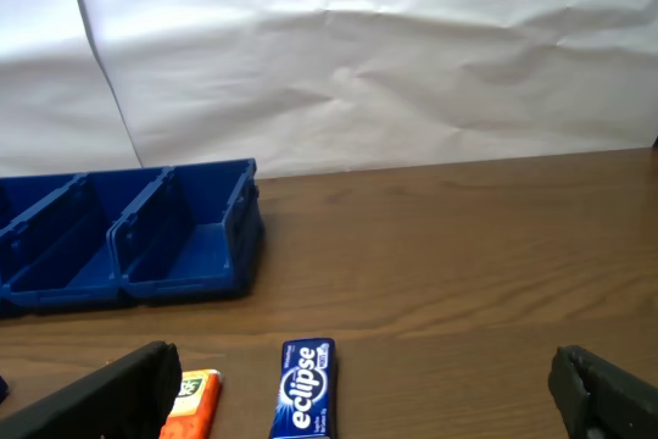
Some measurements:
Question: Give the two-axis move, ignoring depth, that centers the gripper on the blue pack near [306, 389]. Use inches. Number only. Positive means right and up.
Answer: (-1.6, -5.4)

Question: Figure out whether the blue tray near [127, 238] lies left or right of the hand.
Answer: left

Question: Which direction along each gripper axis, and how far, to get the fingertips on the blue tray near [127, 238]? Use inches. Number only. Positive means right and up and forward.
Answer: (-8.7, -4.2, 9.0)

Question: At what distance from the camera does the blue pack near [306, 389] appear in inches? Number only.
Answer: 9.9

